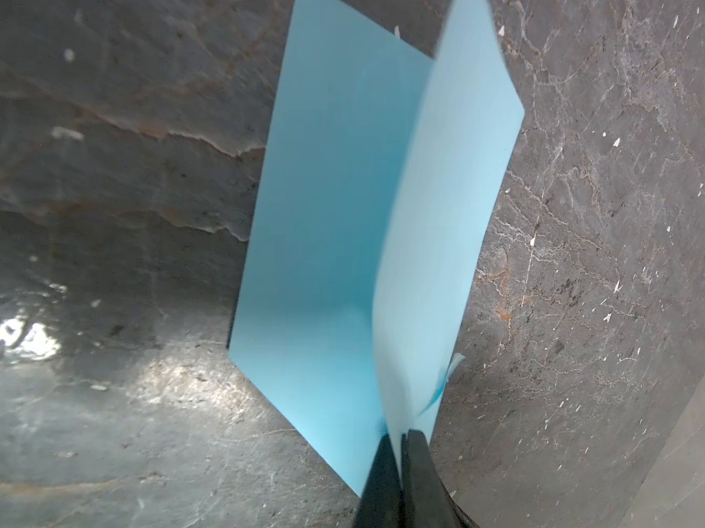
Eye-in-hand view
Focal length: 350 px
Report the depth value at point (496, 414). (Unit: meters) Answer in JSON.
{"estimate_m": 0.209}
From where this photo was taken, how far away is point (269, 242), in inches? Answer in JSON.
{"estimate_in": 4.3}
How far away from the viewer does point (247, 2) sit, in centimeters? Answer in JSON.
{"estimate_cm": 8.7}
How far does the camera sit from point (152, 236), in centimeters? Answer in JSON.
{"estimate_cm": 9.5}
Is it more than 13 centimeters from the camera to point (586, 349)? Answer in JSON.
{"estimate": true}
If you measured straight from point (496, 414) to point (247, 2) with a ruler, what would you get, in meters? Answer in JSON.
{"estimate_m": 0.222}
